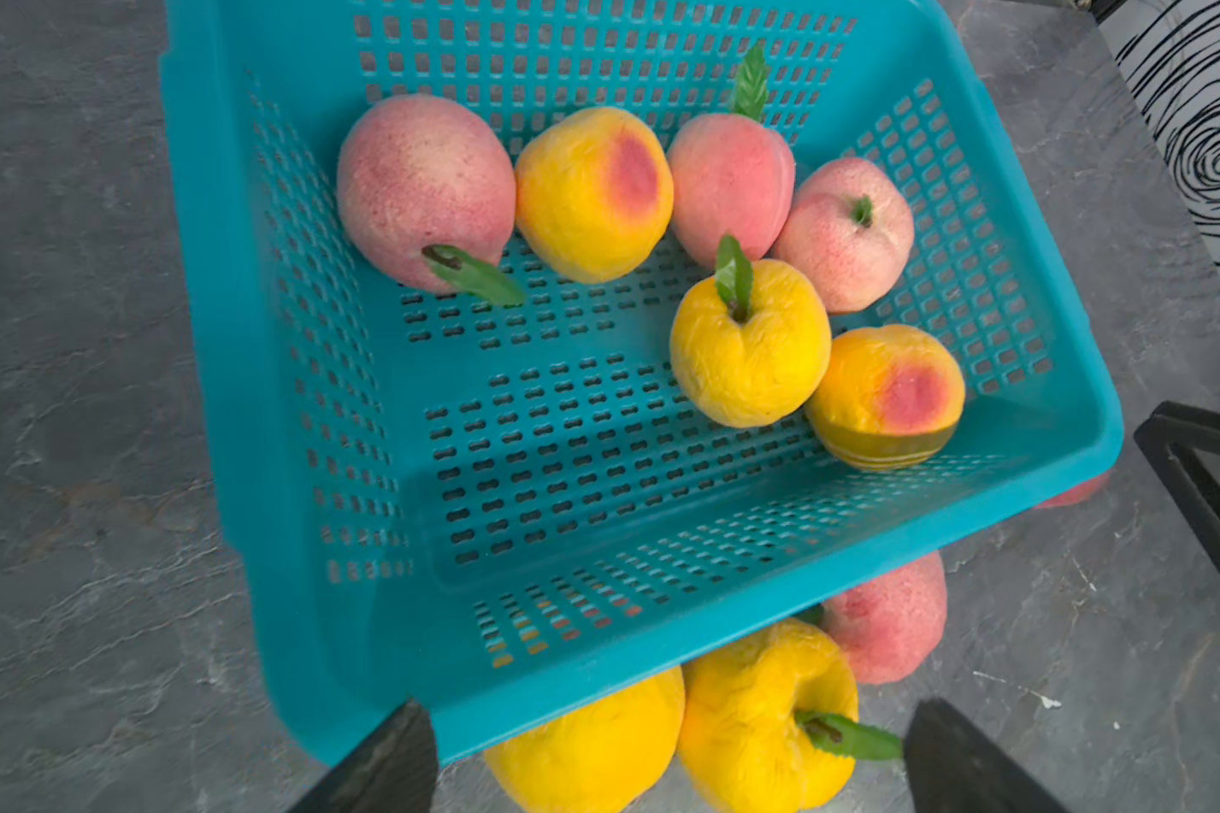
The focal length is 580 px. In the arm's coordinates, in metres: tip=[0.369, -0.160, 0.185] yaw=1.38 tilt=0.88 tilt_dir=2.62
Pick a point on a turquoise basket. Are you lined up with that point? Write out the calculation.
Turquoise basket: at (500, 528)
Going straight down, the gripper lands at: (573, 684)
Gap right in the image ≈ -0.014 m
Gap up in the image ≈ 0.053 m
Image right, in the arm's axes = (cos(yaw), sin(yaw)) = (cos(1.38), sin(1.38)) = (0.190, 0.982)
Image up, in the arm's axes = (-sin(yaw), cos(yaw)) = (-0.982, 0.190)
Move = gap right * image right + gap up * image up = -0.014 * (0.190, 0.982) + 0.053 * (-0.982, 0.190) = (-0.055, -0.004) m
Goal = tip + move = (0.369, -0.160) + (-0.055, -0.004) = (0.314, -0.164) m
Distance to move = sqrt((-0.055)^2 + (-0.004)^2) = 0.055 m
Lined up (within 0.02 m)? 0.055 >= 0.02, so no
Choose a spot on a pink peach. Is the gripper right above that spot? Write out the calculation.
Pink peach: at (427, 172)
Going straight down, the gripper lands at: (573, 684)
Gap right in the image ≈ -0.060 m
Gap up in the image ≈ 0.166 m
Image right, in the arm's axes = (cos(yaw), sin(yaw)) = (cos(1.38), sin(1.38)) = (0.190, 0.982)
Image up, in the arm's axes = (-sin(yaw), cos(yaw)) = (-0.982, 0.190)
Move = gap right * image right + gap up * image up = -0.060 * (0.190, 0.982) + 0.166 * (-0.982, 0.190) = (-0.174, -0.027) m
Goal = tip + move = (0.369, -0.160) + (-0.174, -0.027) = (0.195, -0.187) m
Distance to move = sqrt((-0.174)^2 + (-0.027)^2) = 0.176 m
Lined up (within 0.02 m)? 0.176 >= 0.02, so no
